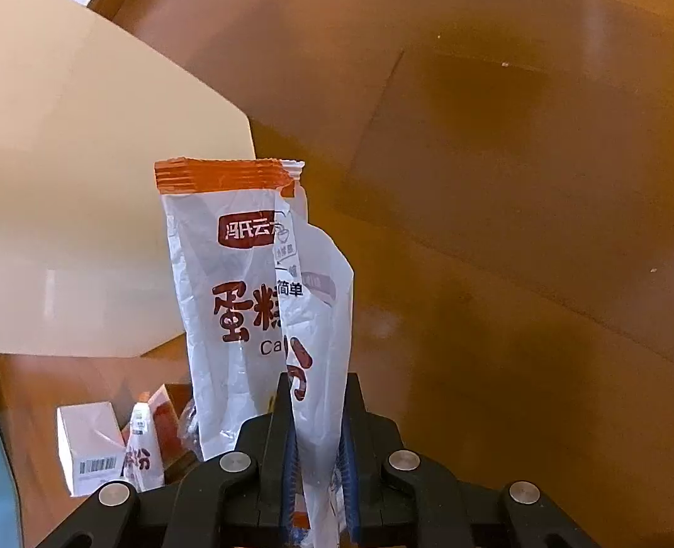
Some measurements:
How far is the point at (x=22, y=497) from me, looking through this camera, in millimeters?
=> Close to 538 millimeters.
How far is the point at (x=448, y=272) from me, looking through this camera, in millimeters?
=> Close to 224 millimeters.
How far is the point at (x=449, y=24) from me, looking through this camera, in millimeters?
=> Close to 248 millimeters.
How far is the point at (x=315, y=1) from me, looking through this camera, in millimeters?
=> Close to 323 millimeters.
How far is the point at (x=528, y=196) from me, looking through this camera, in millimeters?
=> Close to 208 millimeters.
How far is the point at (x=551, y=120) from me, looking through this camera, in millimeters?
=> Close to 205 millimeters.
